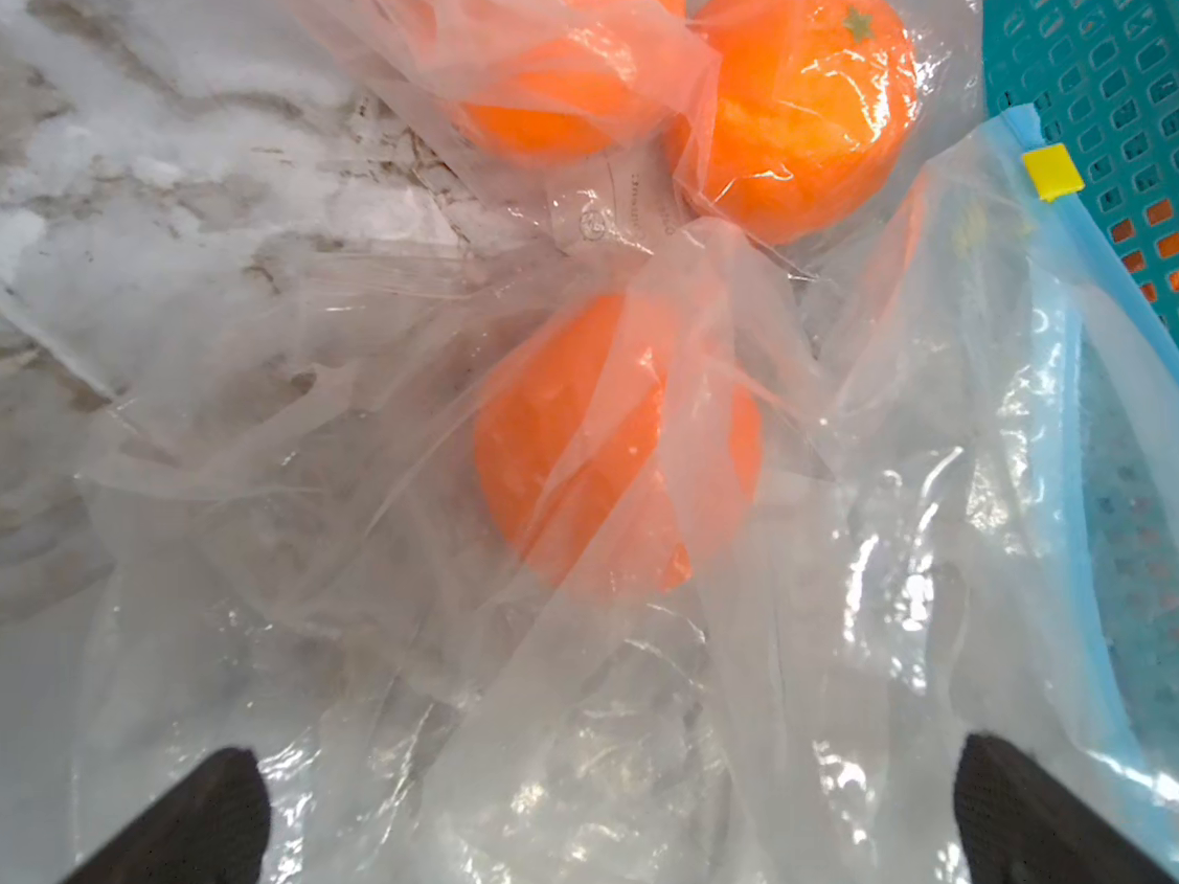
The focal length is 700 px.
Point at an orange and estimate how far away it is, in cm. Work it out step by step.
Location: (815, 99)
Opposite edges: (721, 63), (898, 152)
Size in the image = √((898 - 721)² + (152 - 63)²) = 198 px
True size ≈ 5.5 cm
Depth = focal length × true size / size in the image = 700 × 5.5 / 198 = 19.4 cm
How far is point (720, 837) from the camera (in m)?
0.198
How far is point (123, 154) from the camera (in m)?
0.183
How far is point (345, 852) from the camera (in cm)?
16.5
